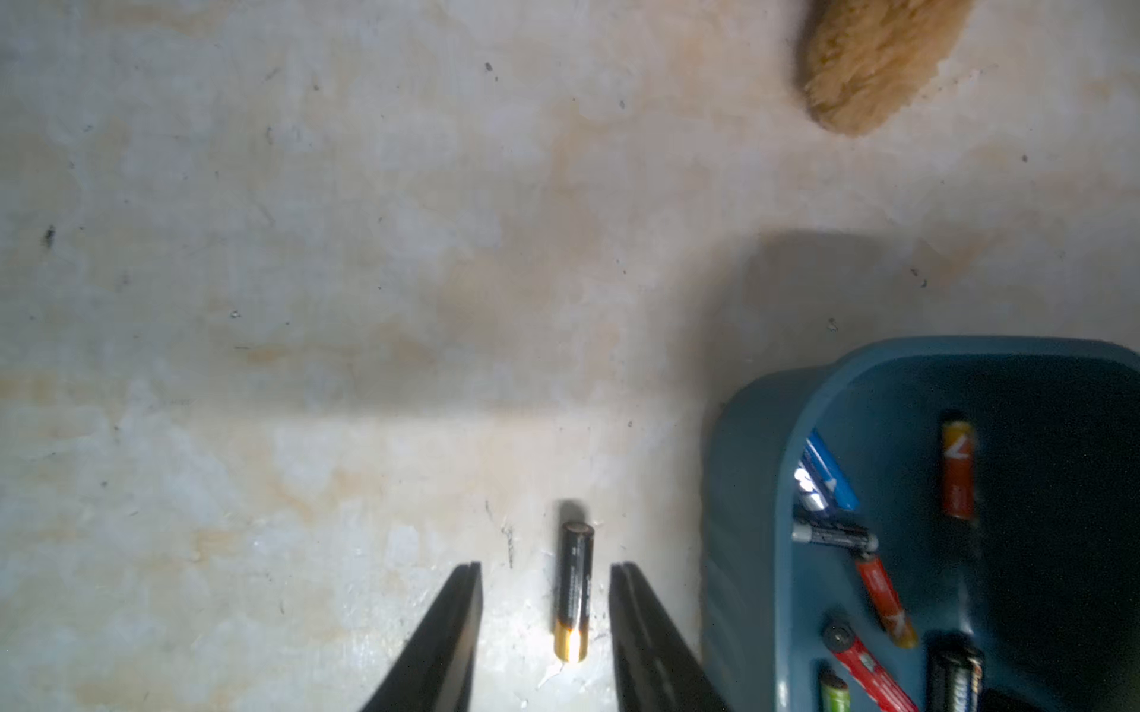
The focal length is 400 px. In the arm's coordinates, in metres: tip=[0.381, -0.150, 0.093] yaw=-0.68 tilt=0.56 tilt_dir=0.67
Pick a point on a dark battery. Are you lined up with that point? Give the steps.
Dark battery: at (576, 550)
Where the gripper would land: (530, 497)
Gap right in the picture ≈ 0.018 m
Gap up in the picture ≈ -0.018 m
Picture right, in the arm's axes = (cos(yaw), sin(yaw)) = (cos(-0.68), sin(-0.68)) = (0.778, -0.629)
Picture up, in the arm's axes = (-sin(yaw), cos(yaw)) = (0.629, 0.778)
Move = gap right * picture right + gap up * picture up = 0.018 * (0.778, -0.629) + (-0.018) * (0.629, 0.778) = (0.003, -0.025) m
Goal = tip + move = (0.381, -0.150) + (0.003, -0.025) = (0.384, -0.175) m
Distance to move = sqrt(0.003^2 + (-0.025)^2) = 0.025 m
Lined up (within 0.02 m)? 0.025 >= 0.02, so no
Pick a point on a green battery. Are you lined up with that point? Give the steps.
Green battery: at (833, 688)
Where the gripper would land: (530, 497)
Gap right in the picture ≈ 0.136 m
Gap up in the picture ≈ -0.082 m
Picture right, in the arm's axes = (cos(yaw), sin(yaw)) = (cos(-0.68), sin(-0.68)) = (0.778, -0.629)
Picture up, in the arm's axes = (-sin(yaw), cos(yaw)) = (0.629, 0.778)
Move = gap right * picture right + gap up * picture up = 0.136 * (0.778, -0.629) + (-0.082) * (0.629, 0.778) = (0.054, -0.149) m
Goal = tip + move = (0.381, -0.150) + (0.054, -0.149) = (0.435, -0.299) m
Distance to move = sqrt(0.054^2 + (-0.149)^2) = 0.158 m
Lined up (within 0.02 m)? 0.158 >= 0.02, so no
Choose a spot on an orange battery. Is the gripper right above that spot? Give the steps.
Orange battery: at (888, 606)
Where the gripper would land: (530, 497)
Gap right in the picture ≈ 0.163 m
Gap up in the picture ≈ -0.048 m
Picture right, in the arm's axes = (cos(yaw), sin(yaw)) = (cos(-0.68), sin(-0.68)) = (0.778, -0.629)
Picture up, in the arm's axes = (-sin(yaw), cos(yaw)) = (0.629, 0.778)
Move = gap right * picture right + gap up * picture up = 0.163 * (0.778, -0.629) + (-0.048) * (0.629, 0.778) = (0.097, -0.140) m
Goal = tip + move = (0.381, -0.150) + (0.097, -0.140) = (0.478, -0.290) m
Distance to move = sqrt(0.097^2 + (-0.140)^2) = 0.170 m
Lined up (within 0.02 m)? 0.170 >= 0.02, so no
